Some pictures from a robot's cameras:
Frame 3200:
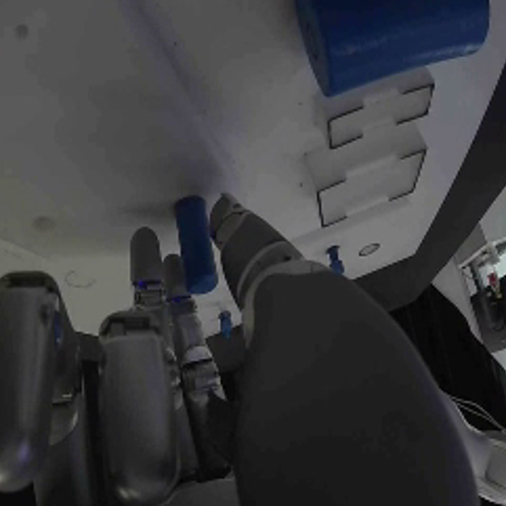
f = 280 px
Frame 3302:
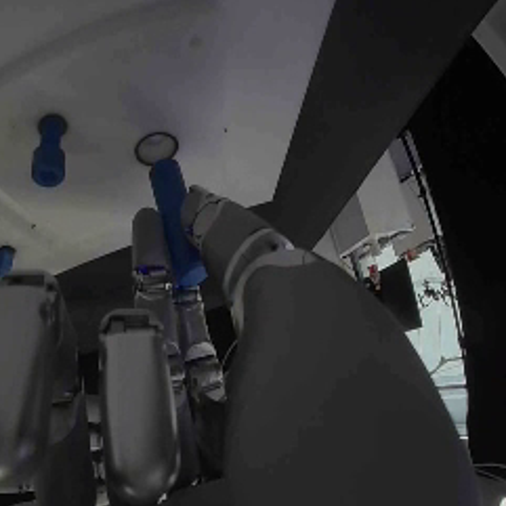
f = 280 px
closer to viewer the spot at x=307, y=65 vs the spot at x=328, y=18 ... spot at x=328, y=18
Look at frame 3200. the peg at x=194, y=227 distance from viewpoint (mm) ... 134
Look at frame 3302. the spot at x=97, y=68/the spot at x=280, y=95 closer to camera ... spot at x=97, y=68
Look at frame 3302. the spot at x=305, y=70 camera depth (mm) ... 136
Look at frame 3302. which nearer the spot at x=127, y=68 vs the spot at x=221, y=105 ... spot at x=127, y=68
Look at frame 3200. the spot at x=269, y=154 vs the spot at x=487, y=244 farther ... spot at x=487, y=244
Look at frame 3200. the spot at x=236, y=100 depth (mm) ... 117
